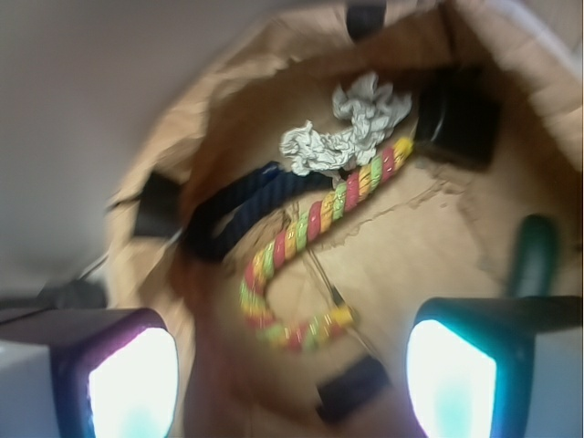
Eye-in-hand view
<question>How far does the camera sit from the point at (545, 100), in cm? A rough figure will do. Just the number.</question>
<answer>11</answer>
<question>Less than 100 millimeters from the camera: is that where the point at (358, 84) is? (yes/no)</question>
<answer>No</answer>
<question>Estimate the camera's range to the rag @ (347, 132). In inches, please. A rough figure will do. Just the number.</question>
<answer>8</answer>
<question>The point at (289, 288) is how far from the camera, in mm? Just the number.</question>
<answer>215</answer>
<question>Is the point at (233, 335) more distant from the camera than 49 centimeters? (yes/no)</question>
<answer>No</answer>
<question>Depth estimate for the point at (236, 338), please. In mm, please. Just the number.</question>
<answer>212</answer>
